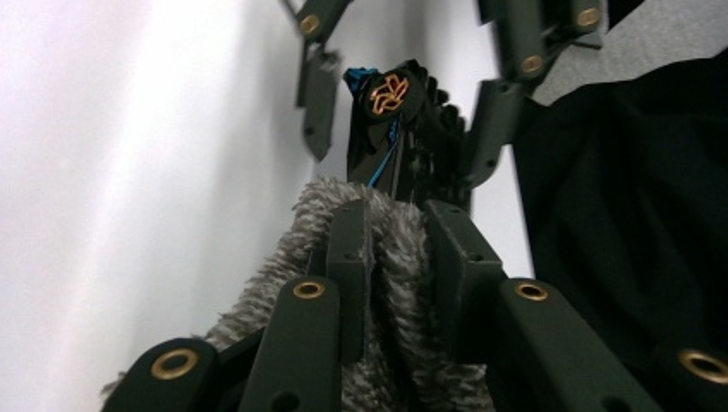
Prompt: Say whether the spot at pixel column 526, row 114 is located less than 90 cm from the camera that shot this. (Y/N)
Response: Y.

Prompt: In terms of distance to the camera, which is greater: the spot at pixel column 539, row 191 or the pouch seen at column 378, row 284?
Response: The spot at pixel column 539, row 191.

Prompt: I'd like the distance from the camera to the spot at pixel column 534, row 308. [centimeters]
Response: 6.2 cm.

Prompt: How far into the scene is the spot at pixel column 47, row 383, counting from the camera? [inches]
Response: 5.5 in.

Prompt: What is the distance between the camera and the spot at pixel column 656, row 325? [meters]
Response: 0.240 m.

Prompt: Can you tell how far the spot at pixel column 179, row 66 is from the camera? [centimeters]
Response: 19.7 cm.

